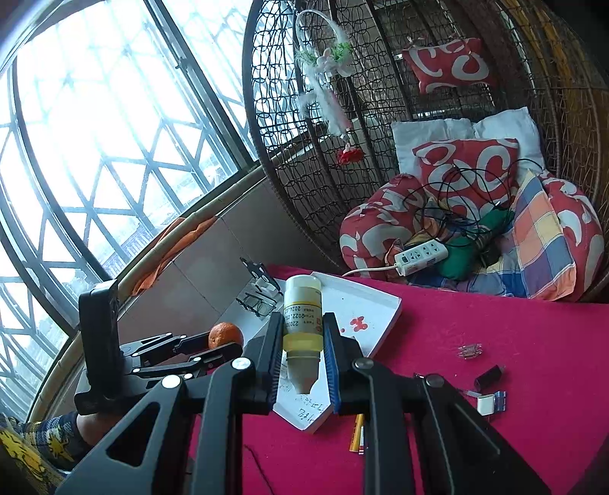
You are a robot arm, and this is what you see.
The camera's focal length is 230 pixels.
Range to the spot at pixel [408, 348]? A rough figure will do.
38cm.
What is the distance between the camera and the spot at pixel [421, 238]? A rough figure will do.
58cm.
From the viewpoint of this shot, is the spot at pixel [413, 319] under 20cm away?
No.
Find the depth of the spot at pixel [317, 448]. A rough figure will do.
30cm.
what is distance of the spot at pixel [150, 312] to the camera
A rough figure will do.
54cm.
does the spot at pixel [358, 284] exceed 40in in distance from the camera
No.
